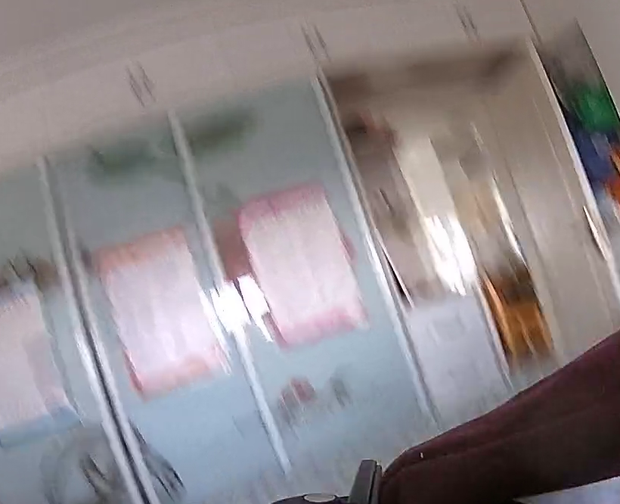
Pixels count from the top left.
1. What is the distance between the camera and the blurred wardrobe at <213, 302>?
8.3 feet
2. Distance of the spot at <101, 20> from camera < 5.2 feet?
no
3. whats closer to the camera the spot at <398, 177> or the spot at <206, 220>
the spot at <206, 220>
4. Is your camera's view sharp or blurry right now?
Blurry, with visible motion blur
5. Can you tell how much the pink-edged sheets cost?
No, I can't tell what they cost from a photo.
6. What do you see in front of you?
I see a tilted, blurry view of a room with pale blue panels bearing pink-edged sheets, white cupboards above them, an opening to the right, and something dark maroon in the lower right corner.
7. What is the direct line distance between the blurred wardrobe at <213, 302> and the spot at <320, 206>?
2.2 feet
